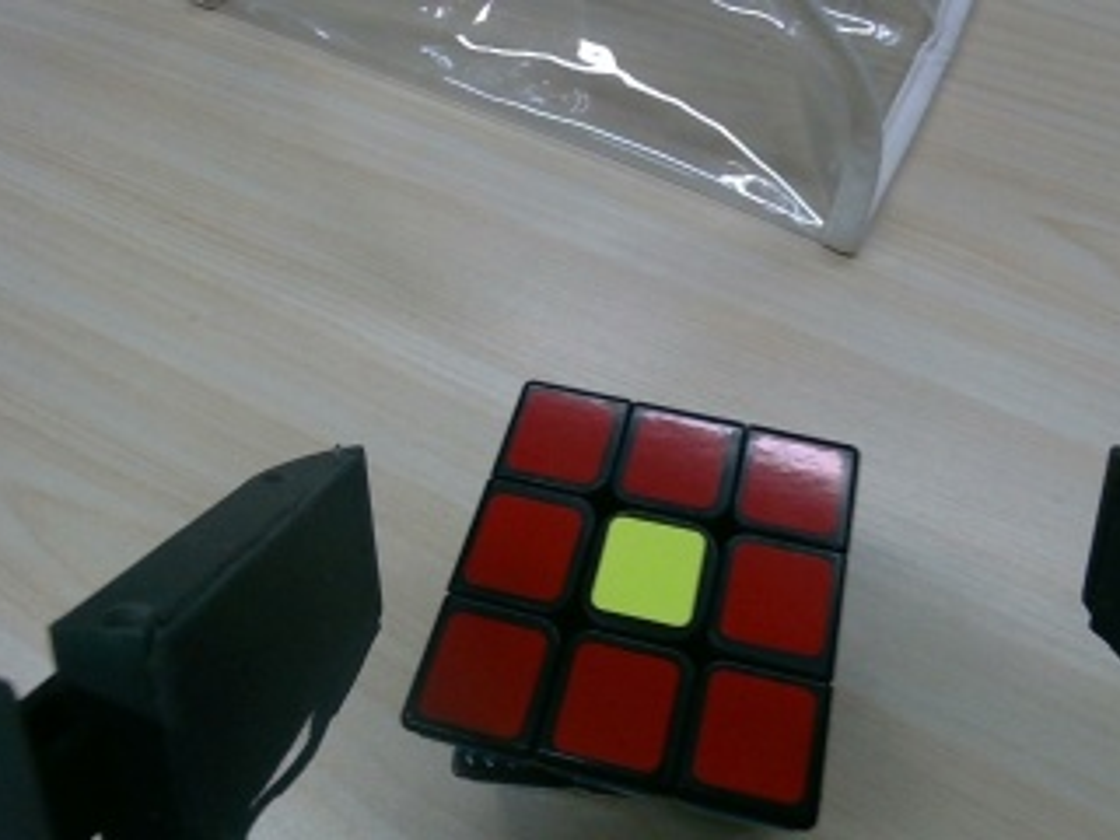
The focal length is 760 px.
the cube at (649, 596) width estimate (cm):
6
